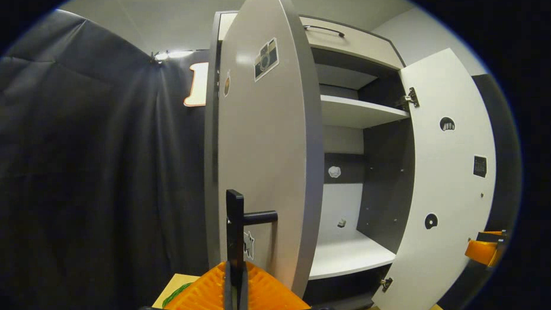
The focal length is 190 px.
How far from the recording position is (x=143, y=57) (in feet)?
2.197

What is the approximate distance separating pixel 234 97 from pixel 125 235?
0.735 m

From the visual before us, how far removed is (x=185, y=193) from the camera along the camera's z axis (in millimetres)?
847

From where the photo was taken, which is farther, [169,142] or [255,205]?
[169,142]

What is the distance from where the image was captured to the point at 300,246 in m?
0.107

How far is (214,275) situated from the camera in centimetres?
9.4

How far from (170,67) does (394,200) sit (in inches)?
48.87

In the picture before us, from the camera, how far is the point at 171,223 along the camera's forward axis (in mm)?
814

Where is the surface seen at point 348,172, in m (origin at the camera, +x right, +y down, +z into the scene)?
(0.262, 0.063, 0.644)

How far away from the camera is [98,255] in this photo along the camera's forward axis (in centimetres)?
32.4

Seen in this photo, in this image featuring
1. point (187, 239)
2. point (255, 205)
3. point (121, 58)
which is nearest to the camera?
point (255, 205)

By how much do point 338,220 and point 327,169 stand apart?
0.716ft

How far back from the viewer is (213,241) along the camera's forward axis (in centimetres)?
29.6

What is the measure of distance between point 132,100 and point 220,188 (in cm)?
70.9

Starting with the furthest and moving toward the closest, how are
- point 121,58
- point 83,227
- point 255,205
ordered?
point 121,58, point 83,227, point 255,205

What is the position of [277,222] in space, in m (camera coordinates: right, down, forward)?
(0.003, 0.057, 0.134)

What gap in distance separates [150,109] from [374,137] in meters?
0.995

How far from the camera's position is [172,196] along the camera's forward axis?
828mm

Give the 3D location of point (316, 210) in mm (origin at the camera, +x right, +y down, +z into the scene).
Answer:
(26, 38, 111)

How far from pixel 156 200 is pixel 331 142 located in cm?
86.0

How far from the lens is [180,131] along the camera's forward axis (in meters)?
0.863

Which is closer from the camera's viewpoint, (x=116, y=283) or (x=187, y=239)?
(x=116, y=283)
